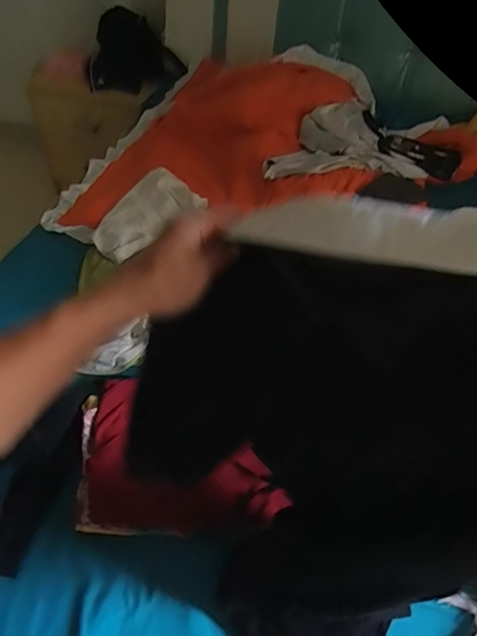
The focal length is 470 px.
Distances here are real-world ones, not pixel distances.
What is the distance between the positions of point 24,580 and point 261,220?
635 millimetres

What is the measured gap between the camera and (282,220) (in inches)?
12.30

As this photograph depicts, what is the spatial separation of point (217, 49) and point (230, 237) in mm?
1780

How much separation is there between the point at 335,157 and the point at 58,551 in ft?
3.75

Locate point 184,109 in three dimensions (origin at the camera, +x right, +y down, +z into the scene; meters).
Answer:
(-0.177, -0.686, 1.545)

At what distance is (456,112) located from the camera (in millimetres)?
1758

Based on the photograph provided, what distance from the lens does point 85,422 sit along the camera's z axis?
0.80 metres

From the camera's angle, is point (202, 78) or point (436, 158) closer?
point (436, 158)

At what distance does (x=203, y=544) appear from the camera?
681 millimetres

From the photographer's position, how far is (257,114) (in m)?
1.47

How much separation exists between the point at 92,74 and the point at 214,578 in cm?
182.6

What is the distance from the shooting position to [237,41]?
1.78 meters

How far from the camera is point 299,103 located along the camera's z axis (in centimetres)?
155.4

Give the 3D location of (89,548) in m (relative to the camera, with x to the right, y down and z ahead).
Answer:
(-0.222, 0.344, 0.700)

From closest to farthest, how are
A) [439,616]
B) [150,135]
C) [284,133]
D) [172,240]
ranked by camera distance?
1. [172,240]
2. [439,616]
3. [284,133]
4. [150,135]

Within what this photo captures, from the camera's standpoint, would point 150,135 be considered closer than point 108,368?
No

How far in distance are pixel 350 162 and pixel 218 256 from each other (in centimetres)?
106.9

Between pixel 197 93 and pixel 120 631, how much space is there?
1498 millimetres

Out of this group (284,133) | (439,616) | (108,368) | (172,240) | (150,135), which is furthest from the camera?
(150,135)

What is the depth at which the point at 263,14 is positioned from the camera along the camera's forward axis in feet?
5.67

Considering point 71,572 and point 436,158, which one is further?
point 436,158

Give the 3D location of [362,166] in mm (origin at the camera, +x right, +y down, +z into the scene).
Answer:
(340, -413, 1285)

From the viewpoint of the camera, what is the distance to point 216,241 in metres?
0.34
